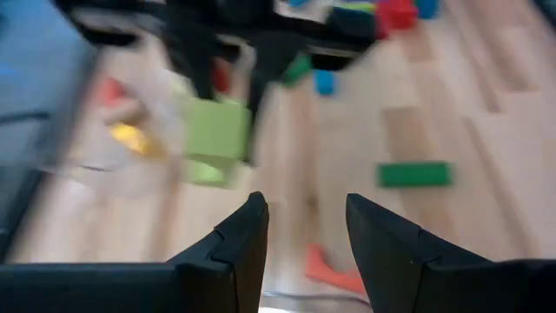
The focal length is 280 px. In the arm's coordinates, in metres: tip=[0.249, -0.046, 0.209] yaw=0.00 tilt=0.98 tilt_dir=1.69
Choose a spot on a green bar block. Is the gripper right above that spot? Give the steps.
Green bar block: pixel (406, 174)
Spot straight below the gripper: (330, 298)
Gap right in the picture: about 0.093 m
Gap up in the picture: about 0.114 m
Picture right, in the arm's axes = (cos(yaw), sin(yaw)) = (cos(0.00), sin(0.00)) = (1.000, 0.000)
Picture up, in the arm's axes = (-sin(yaw), cos(yaw)) = (0.000, 1.000)
Move = gap right * picture right + gap up * picture up = 0.093 * (1.000, 0.000) + 0.114 * (0.000, 1.000) = (0.093, 0.114) m
New position = tip + move = (0.249, -0.046) + (0.093, 0.114) = (0.342, 0.068) m
Length of the move = sqrt(0.093^2 + 0.114^2) = 0.147 m
Lined up (within 0.02 m)? 0.147 >= 0.02, so no
